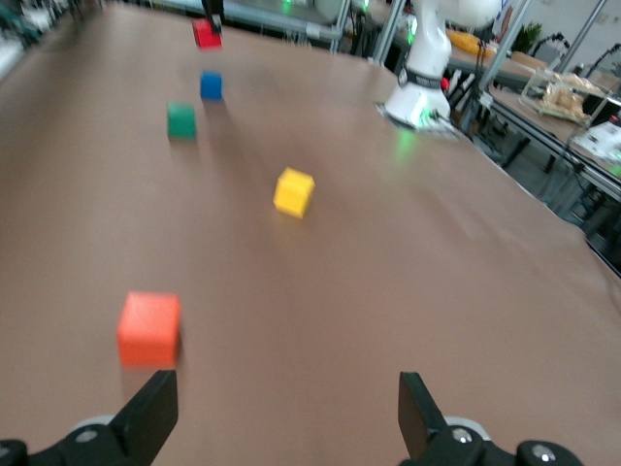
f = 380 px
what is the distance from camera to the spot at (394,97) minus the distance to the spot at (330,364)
Close to 73cm.
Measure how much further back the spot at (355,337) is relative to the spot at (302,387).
Around 7cm, I think.
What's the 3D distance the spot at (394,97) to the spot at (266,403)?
Somewhere around 103cm.
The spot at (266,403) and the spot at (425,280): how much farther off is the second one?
Roughly 22cm.
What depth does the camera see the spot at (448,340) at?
About 50cm from the camera.
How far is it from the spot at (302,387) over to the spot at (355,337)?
roughly 10cm
